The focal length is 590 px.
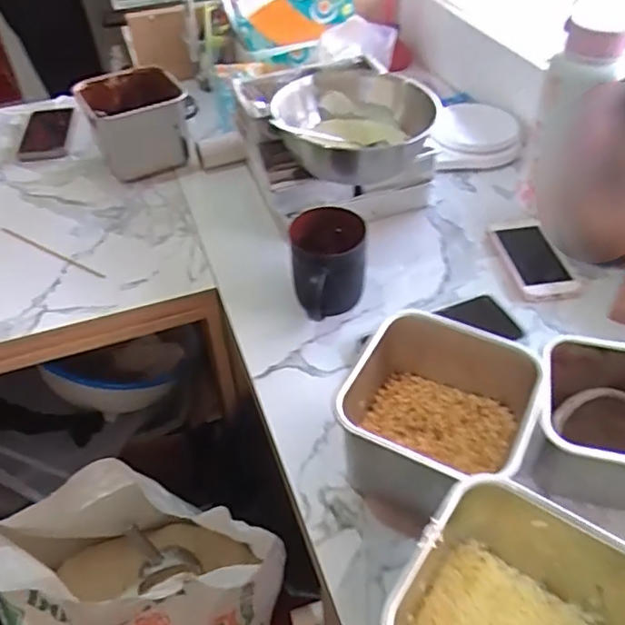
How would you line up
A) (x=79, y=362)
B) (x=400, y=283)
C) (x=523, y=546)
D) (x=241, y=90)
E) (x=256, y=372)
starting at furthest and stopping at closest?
1. (x=79, y=362)
2. (x=241, y=90)
3. (x=400, y=283)
4. (x=256, y=372)
5. (x=523, y=546)

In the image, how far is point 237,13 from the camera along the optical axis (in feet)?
3.23

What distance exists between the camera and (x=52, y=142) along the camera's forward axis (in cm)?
96.1

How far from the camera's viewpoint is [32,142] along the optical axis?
0.97 meters

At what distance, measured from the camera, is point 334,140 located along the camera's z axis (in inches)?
27.86

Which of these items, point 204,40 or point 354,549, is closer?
point 354,549

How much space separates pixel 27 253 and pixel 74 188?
135 millimetres

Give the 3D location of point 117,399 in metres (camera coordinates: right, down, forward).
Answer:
(-0.299, 0.133, 0.903)

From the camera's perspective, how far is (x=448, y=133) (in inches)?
38.15

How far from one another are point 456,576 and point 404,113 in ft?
1.66

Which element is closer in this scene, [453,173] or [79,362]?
[453,173]

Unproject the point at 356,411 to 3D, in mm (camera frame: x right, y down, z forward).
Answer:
(37, 82, 492)

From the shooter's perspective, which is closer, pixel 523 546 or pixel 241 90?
pixel 523 546

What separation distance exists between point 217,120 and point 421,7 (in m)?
0.46

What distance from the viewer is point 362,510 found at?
1.629ft

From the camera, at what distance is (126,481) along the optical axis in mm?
760

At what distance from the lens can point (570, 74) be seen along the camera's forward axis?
0.66 meters

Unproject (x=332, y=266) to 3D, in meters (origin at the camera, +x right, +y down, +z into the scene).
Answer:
(0.020, -0.047, 0.602)

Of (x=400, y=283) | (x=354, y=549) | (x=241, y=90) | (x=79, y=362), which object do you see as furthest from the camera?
(x=79, y=362)

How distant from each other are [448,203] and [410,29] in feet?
1.86

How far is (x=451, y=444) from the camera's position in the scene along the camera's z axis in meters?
0.50

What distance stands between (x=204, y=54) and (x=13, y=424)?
68.2 cm

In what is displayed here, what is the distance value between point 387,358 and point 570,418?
0.17 metres
